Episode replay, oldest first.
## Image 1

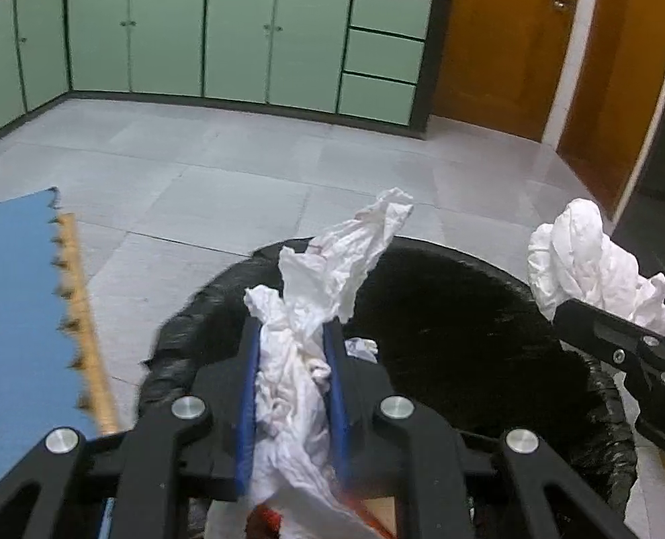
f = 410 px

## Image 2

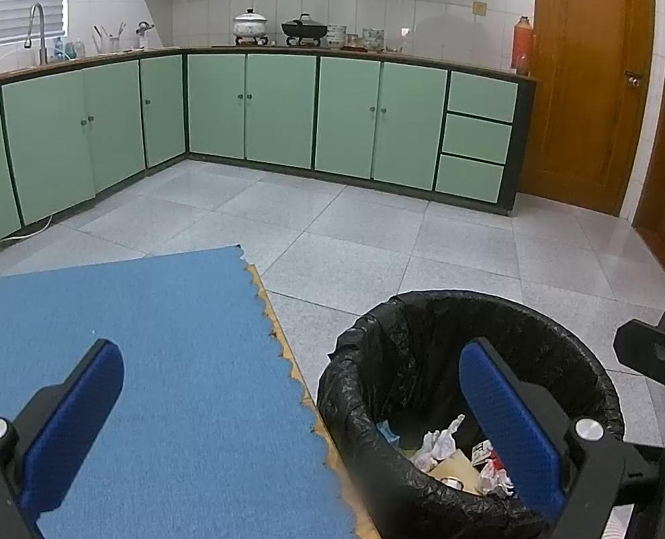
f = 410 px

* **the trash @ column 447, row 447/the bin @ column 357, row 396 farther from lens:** The trash
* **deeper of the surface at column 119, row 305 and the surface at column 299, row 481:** The surface at column 119, row 305
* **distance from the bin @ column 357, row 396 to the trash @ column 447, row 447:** 26 cm
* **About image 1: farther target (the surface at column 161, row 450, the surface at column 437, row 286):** The surface at column 437, row 286
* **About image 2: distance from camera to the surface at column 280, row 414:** 38 cm
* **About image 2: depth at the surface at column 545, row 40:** 207 cm
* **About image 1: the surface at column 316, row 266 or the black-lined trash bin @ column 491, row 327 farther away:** The black-lined trash bin @ column 491, row 327
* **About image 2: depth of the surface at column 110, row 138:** 193 cm
